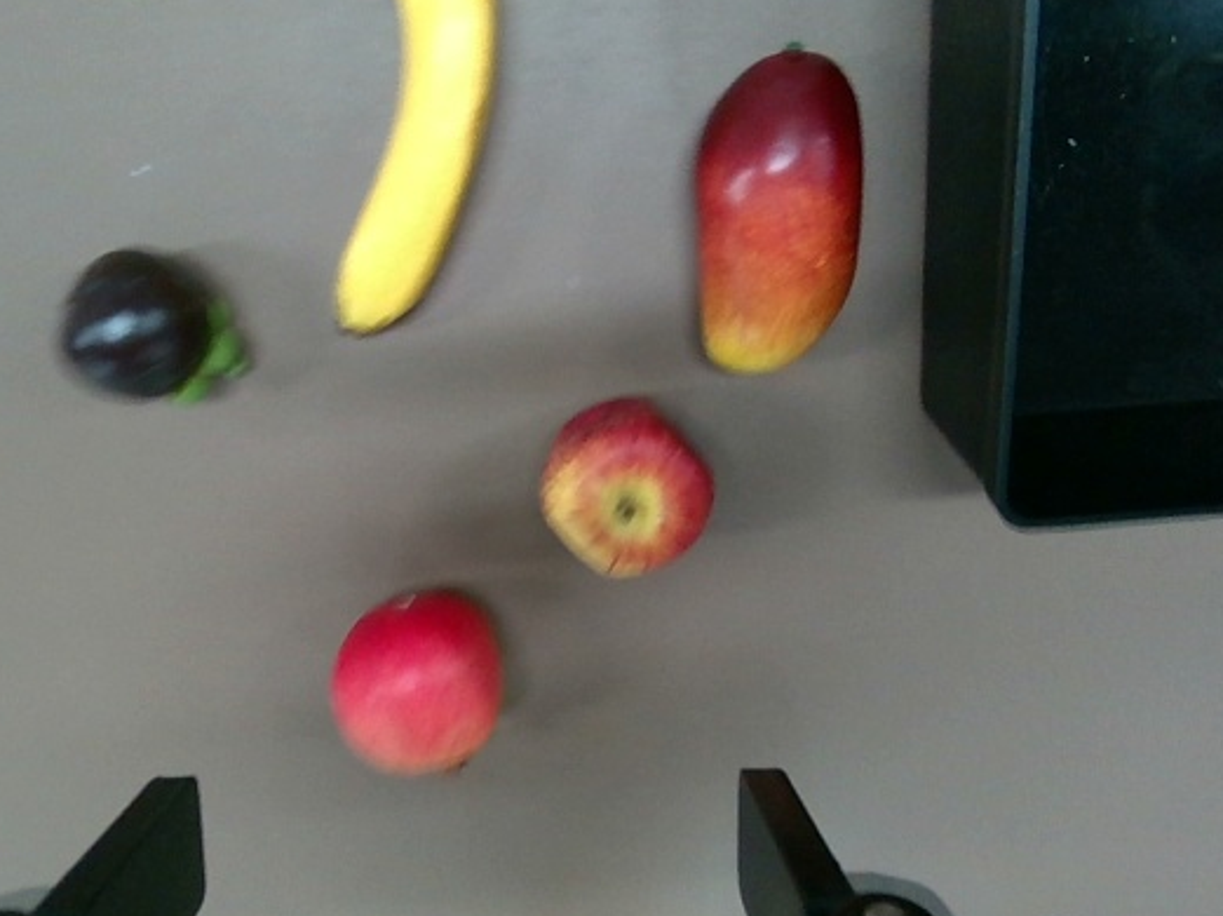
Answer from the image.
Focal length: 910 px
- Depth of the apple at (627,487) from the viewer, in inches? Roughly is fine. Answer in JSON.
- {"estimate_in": 14}
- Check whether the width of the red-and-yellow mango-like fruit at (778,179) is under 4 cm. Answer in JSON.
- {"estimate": false}
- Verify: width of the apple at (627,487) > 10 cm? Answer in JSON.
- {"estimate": false}
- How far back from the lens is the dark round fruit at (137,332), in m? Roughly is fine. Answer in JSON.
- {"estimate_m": 0.35}
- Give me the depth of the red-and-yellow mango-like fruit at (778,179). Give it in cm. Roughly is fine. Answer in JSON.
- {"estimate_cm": 32}
